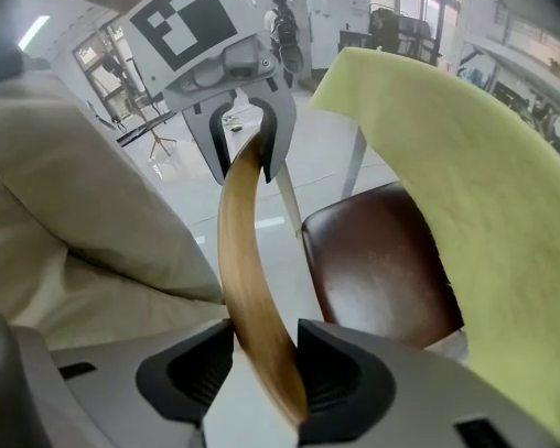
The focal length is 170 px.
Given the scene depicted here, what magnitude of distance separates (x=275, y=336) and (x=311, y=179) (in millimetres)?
1262

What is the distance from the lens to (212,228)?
1.064m

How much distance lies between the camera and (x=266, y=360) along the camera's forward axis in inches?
3.28

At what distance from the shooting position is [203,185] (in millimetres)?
1313

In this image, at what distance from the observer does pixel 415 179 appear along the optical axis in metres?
0.267

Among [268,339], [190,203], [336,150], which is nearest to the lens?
[268,339]

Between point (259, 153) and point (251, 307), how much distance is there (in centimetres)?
16.7

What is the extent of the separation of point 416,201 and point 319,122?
6.070 feet

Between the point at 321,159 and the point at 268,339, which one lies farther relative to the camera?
the point at 321,159

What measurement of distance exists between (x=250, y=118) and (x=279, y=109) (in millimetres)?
2213

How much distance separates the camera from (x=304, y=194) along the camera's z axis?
1.191 metres

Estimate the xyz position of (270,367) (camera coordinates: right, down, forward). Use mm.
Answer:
(-4, 89, 82)

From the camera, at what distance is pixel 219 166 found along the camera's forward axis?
173 mm

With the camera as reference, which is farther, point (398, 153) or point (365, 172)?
point (365, 172)

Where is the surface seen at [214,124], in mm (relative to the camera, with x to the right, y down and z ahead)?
(-64, -102, 150)

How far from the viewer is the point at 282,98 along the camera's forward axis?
142 mm

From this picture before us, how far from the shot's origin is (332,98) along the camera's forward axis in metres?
0.384

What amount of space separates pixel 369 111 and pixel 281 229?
81.1 centimetres

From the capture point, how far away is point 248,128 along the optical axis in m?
1.790

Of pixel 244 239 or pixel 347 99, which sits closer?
pixel 244 239

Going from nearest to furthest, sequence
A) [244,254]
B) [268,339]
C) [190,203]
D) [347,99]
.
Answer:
[268,339] → [244,254] → [347,99] → [190,203]

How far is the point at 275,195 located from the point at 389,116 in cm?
97.4

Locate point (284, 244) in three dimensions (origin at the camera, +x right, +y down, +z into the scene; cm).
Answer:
(3.1, 12.5, 99.2)
